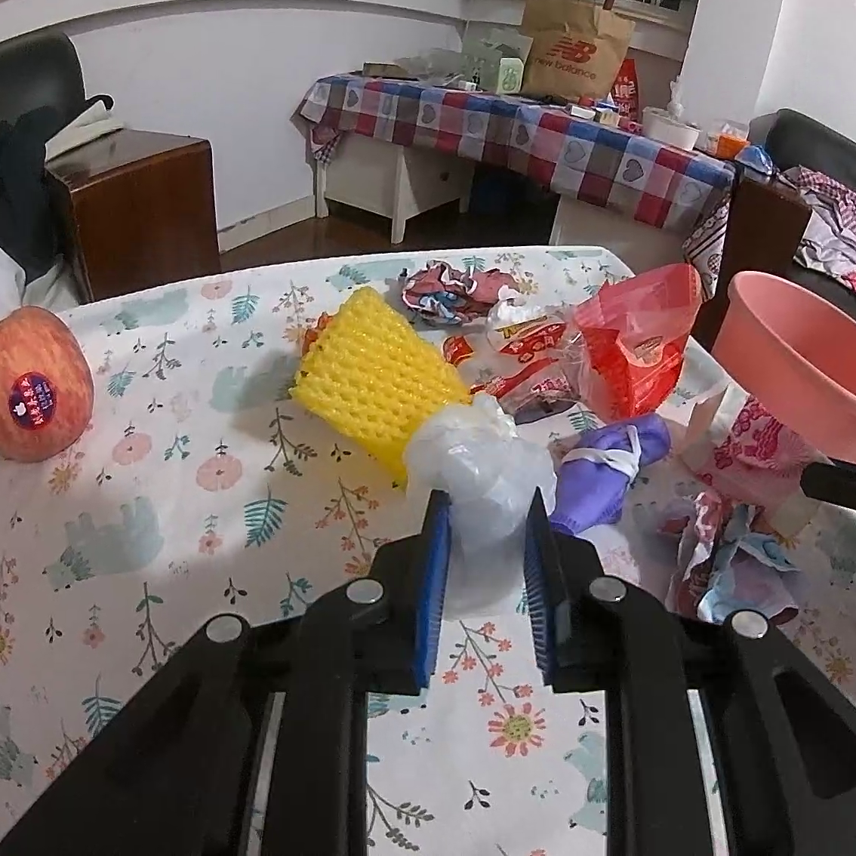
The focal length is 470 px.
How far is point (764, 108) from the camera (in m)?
1.213
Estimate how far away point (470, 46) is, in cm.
122.3
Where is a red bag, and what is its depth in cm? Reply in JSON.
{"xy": [635, 326], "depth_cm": 25.5}
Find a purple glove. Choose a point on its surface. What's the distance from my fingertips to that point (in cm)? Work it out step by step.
Where the fingertips would meet: pixel (486, 509), depth: about 13.1 cm
Purple glove: pixel (597, 472), depth: about 19.7 cm
Forward = object depth - fingertip depth = 19.7 - 13.1 = 6.6 cm
Right of the fingertips: about 4.8 cm
Down from the fingertips: about 0.2 cm
Total distance = sqrt(forward^2 + right^2 + down^2) = sqrt(6.6^2 + 4.8^2 + 0.2^2) = 8.2 cm
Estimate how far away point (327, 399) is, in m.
0.168
